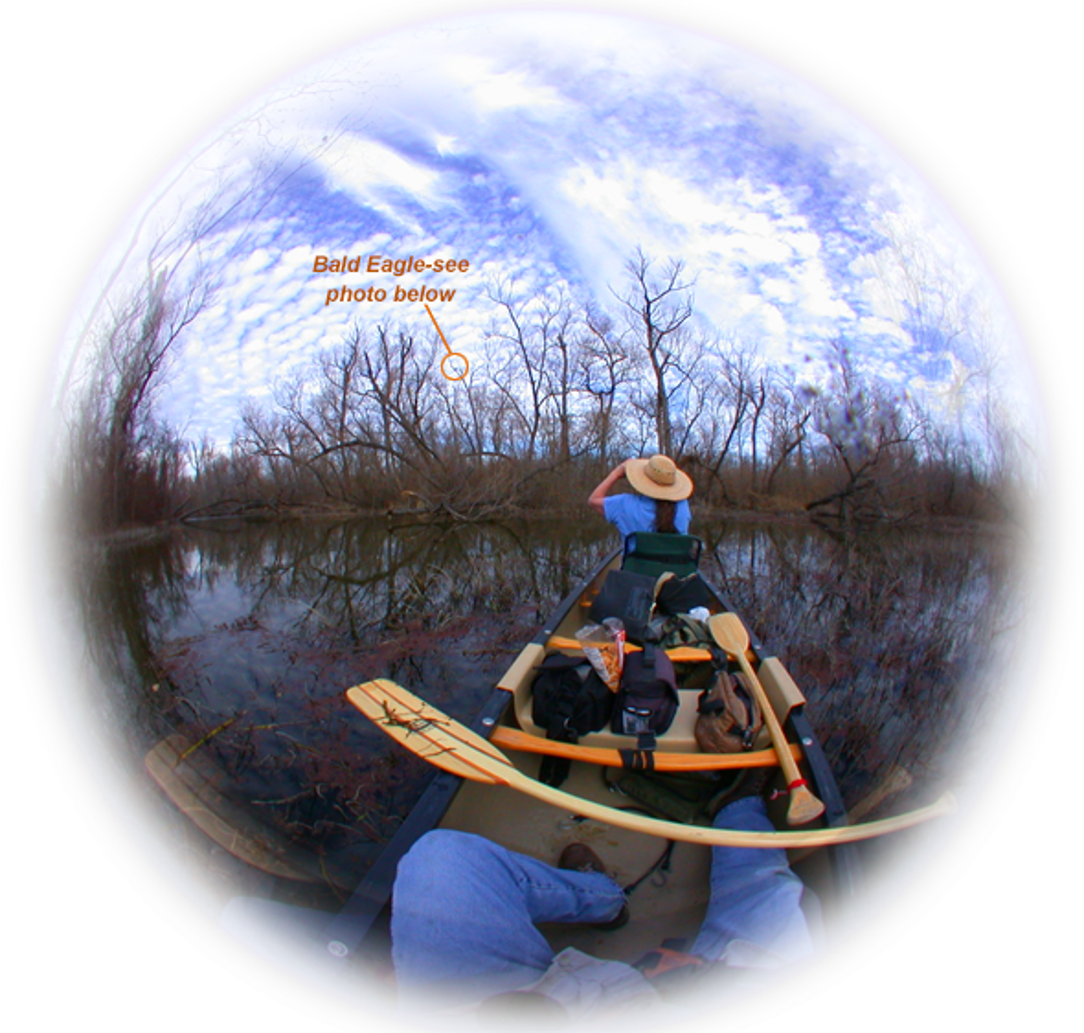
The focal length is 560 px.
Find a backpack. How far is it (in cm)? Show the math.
Location: (568, 706)
Opposite edges: (555, 785), (575, 657)
Span in the image = sqrt((575 - 555)^2 + (785 - 657)^2) = 130 px
True span: about 36.8 cm
Distance = focal length * true span / span in the image = 560 * 36.8 / 130 = 158.5 cm
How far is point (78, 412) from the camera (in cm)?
132.5
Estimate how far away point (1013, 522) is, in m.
1.332
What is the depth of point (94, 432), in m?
1.326
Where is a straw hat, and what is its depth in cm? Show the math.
Location: (658, 478)
Opposite edges: (625, 467), (691, 489)
Span in the image = sqrt((691 - 625)^2 + (489 - 467)^2) = 70 px
True span: about 32.8 cm
Distance = focal length * true span / span in the image = 560 * 32.8 / 70 = 262.4 cm
